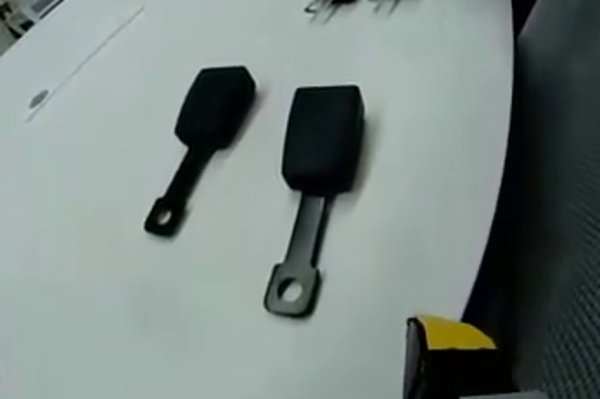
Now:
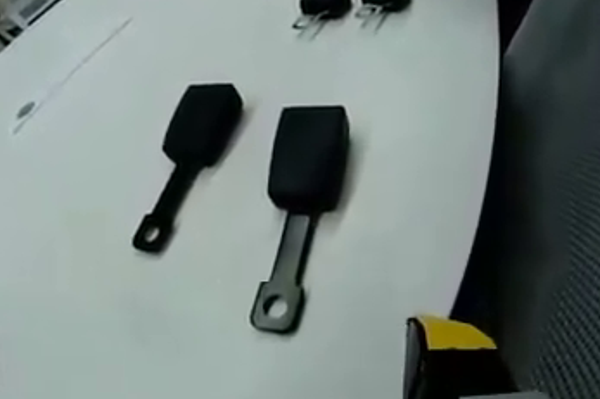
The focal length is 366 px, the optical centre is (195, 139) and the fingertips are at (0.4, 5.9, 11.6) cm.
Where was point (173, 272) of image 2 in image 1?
[186, 256]
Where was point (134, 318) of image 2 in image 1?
[144, 305]
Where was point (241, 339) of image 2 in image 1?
[254, 325]
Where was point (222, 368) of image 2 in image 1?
[234, 355]
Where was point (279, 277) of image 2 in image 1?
[293, 259]
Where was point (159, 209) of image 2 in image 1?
[172, 193]
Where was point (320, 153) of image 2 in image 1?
[335, 133]
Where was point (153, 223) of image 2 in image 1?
[165, 207]
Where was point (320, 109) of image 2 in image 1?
[334, 89]
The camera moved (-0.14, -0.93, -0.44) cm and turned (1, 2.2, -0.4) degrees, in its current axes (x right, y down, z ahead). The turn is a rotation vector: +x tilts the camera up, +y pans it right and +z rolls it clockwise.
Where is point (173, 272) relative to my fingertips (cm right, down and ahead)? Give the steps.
Same point in image 1: (186, 256)
Lens distortion: too large to triangulate
Estimated depth ~ 25.1 cm
Right of the camera ~ -1.5 cm
Down from the camera ~ 9.5 cm
Offset = (right, down, depth) - fingertips = (-1.5, 9.5, 25.1) - (0.4, 5.9, 11.6) = (-1.9, 3.6, 13.5) cm
Would closing now pinch that exact spot? no
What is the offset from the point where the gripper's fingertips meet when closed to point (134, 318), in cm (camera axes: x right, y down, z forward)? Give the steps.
Same point in image 1: (144, 305)
Lens distortion: too large to triangulate
Estimated depth ~ 23.7 cm
Right of the camera ~ -4.4 cm
Down from the camera ~ 12.8 cm
Offset = (right, down, depth) - fingertips = (-4.4, 12.8, 23.7) - (0.4, 5.9, 11.6) = (-4.8, 6.9, 12.1) cm
Would closing now pinch that exact spot? no
